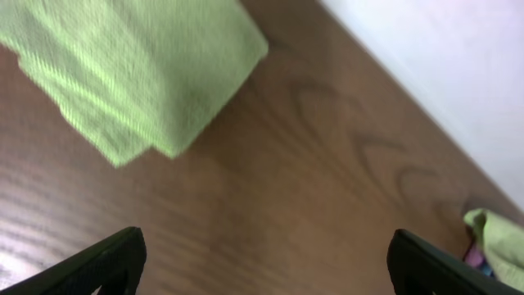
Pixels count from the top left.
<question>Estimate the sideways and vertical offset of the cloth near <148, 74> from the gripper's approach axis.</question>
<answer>0.086 m to the left, then 0.034 m up.</answer>
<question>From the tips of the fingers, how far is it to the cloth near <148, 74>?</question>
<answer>0.161 m.</answer>
